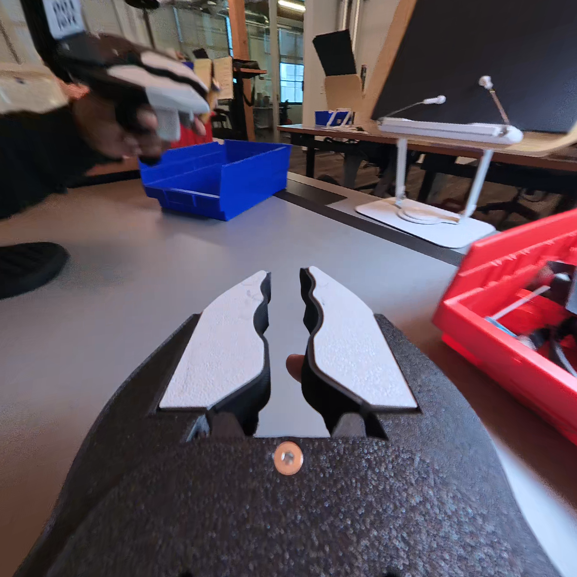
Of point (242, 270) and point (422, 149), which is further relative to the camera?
point (422, 149)

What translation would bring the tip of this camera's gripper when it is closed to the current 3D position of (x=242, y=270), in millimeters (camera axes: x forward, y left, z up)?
(202, 65, 16)

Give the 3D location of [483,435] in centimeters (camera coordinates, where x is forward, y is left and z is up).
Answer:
(5.6, -4.6, -3.4)

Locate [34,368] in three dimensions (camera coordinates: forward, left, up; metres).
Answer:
(0.219, 0.230, -0.072)

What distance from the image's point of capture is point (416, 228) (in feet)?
1.488

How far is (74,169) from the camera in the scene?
11.73 inches

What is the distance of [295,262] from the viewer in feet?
1.195

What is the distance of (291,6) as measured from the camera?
4.535 meters

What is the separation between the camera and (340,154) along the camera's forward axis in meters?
4.984

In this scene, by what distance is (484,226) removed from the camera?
0.462 m

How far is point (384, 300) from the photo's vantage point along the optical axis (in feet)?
0.969

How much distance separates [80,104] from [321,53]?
2.128 meters

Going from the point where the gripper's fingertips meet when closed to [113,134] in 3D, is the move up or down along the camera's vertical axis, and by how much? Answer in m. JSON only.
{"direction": "up", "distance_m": 0.168}

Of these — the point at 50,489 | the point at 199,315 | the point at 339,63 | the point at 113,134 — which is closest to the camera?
the point at 199,315

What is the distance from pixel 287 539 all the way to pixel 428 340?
0.824 ft

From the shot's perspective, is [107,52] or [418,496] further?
[107,52]

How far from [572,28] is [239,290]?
49.0 cm

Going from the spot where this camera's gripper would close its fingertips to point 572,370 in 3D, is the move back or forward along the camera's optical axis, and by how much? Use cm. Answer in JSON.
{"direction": "forward", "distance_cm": 2.1}

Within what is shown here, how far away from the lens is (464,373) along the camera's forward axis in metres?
0.216

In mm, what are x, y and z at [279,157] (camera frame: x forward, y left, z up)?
(574, 20, 312)

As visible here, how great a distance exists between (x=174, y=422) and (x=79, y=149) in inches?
14.69

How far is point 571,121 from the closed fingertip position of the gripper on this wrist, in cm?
40.3

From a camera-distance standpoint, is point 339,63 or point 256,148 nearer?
point 256,148

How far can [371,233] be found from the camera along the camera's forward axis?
1.457ft

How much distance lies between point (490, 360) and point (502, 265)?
9.4 cm

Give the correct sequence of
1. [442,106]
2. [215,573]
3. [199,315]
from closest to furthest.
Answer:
[215,573]
[199,315]
[442,106]

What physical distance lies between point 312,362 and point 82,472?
5.8 cm
